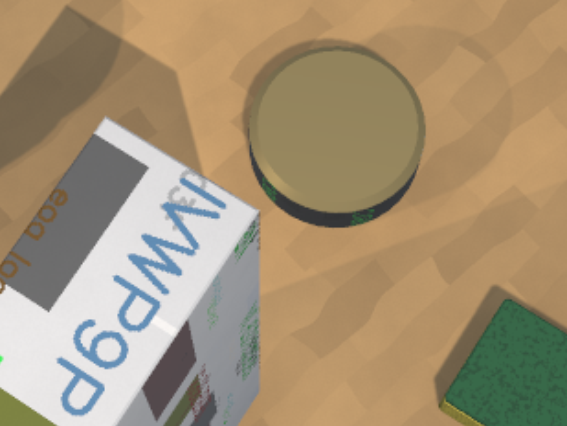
Tell me which of the can near <336, 136> and the spot at <221, 399> sits nearer to the lens.
A. the can near <336, 136>
B. the spot at <221, 399>
B.
Work out how far the spot at <103, 127> is from the camera's viewpoint.
A. 44.6 cm
B. 90.0 cm
A.
How far away does the spot at <206, 415> sit from the point where this was shot?
A. 29.2 cm
B. 59.6 cm
B.
What's the distance to the spot at <360, 125> from the camera position?
A. 48.1 cm
B. 170.7 cm
C. 111.9 cm
D. 73.4 cm
D.
Where along the depth axis is the spot at <476, 382>, counting from the camera?
A. 153.5 cm
B. 70.4 cm
B.
Can you tell if the spot at <175, 384> is closer to the camera than the spot at <243, 22>?
A. No
B. Yes
B.
Estimate the true distance between the spot at <243, 22> and the can near <336, 136>.
A. 17.3 cm
B. 2.8 cm
C. 5.1 cm
D. 9.4 cm
D.
